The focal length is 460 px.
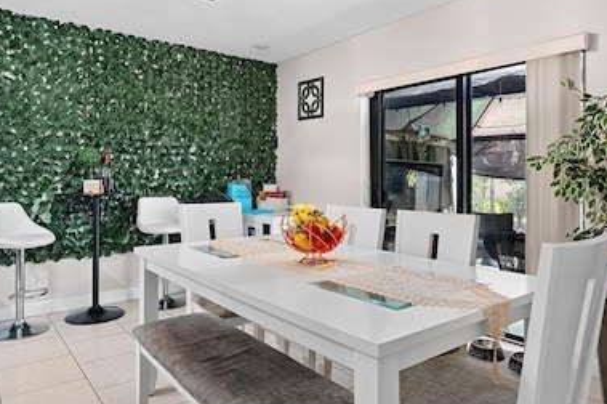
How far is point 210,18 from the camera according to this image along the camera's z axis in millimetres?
3801

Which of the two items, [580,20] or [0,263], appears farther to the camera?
[0,263]

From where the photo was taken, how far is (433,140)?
387 cm

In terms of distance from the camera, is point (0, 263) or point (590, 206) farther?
point (0, 263)

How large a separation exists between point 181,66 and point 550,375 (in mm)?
4231

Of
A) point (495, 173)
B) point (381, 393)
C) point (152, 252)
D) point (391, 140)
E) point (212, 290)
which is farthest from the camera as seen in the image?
point (391, 140)

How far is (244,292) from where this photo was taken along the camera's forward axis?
1.62 metres

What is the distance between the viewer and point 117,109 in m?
4.20

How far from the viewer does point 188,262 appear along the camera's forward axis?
2099 mm

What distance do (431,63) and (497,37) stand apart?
563 mm

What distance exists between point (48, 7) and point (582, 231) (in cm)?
403

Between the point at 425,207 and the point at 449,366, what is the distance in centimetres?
239

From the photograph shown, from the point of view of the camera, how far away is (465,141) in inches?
141

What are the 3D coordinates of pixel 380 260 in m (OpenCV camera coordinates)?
(0.36, 0.27, 2.21)

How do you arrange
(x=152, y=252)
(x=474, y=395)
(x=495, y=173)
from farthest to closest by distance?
(x=495, y=173)
(x=152, y=252)
(x=474, y=395)

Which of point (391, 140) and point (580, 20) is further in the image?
point (391, 140)

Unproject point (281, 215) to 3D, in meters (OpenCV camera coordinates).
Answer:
(-0.23, 0.12, 4.61)

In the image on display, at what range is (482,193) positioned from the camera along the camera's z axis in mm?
3506

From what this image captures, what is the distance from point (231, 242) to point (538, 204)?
1984 millimetres

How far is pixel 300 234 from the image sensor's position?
83.8 inches

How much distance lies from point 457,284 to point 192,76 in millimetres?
3760

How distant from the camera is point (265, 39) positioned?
4.36m

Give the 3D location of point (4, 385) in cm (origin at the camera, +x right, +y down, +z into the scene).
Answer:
(-172, 104, 269)
